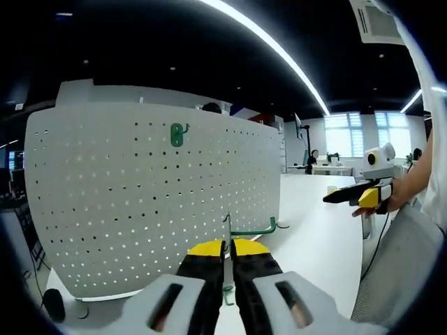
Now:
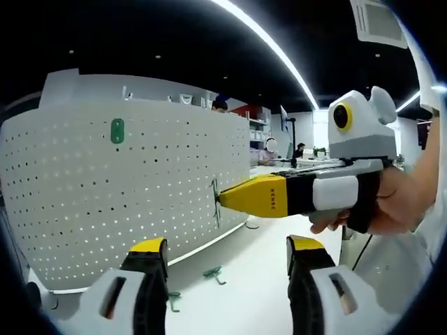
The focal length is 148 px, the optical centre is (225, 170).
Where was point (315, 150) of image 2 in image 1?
[328, 156]
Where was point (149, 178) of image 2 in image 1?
[204, 180]
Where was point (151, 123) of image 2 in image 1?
[206, 130]
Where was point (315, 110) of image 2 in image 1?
[326, 116]
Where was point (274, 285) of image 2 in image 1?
[312, 273]
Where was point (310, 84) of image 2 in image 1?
[320, 90]
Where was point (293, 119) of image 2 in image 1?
[307, 126]
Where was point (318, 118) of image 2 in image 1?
[329, 124]
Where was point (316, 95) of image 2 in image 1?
[326, 102]
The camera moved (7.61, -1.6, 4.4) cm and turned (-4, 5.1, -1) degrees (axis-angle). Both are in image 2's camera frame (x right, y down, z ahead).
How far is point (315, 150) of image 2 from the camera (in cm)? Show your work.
In image 1: (328, 156)
Lens distortion: too large to triangulate
Depth ≈ 343.2 cm
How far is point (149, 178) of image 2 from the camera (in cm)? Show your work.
In image 1: (204, 180)
Lens distortion: too large to triangulate
Depth ≈ 25.7 cm
